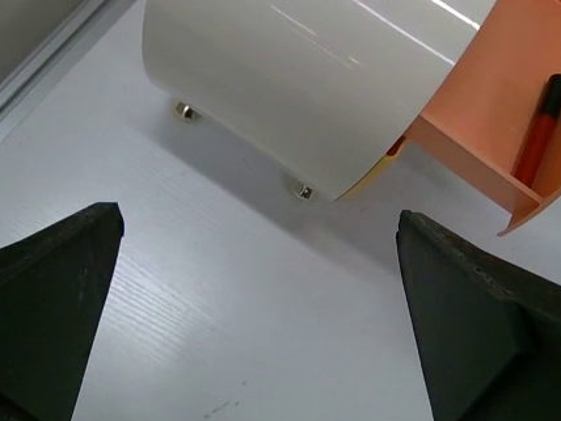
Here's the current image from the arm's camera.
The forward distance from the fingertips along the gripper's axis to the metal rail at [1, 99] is 23.7 cm.
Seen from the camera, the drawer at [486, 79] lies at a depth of 33.3 cm.
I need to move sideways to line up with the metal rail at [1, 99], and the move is 23.2 cm left.
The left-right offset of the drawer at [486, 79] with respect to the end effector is 14.1 cm right.
